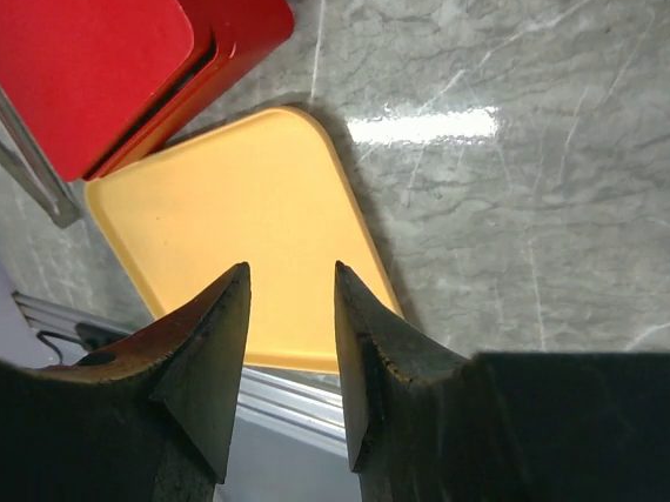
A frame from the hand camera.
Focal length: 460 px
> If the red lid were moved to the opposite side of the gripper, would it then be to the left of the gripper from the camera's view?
no
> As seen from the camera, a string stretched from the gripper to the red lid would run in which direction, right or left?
left
